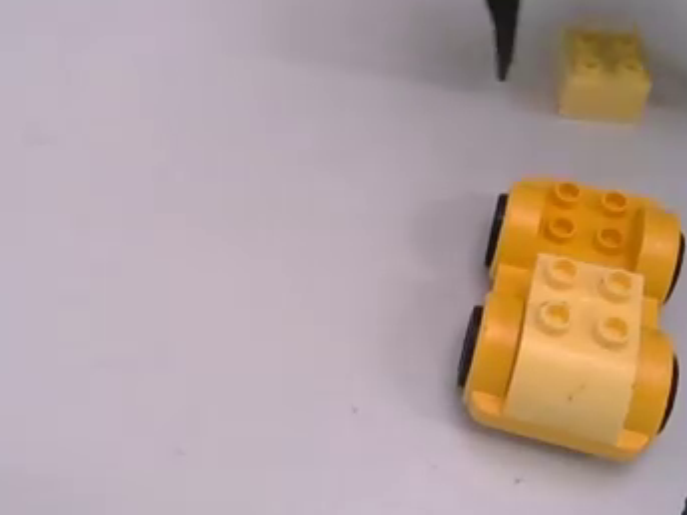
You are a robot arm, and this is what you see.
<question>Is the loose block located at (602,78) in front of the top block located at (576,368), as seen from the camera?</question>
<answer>no</answer>
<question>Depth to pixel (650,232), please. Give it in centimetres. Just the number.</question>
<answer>25.5</answer>
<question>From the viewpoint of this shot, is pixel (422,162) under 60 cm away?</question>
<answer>yes</answer>
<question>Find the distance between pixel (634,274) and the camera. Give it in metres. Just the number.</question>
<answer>0.236</answer>
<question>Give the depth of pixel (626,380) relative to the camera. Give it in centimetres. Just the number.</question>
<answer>21.8</answer>
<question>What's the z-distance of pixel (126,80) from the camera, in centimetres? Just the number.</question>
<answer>34.3</answer>
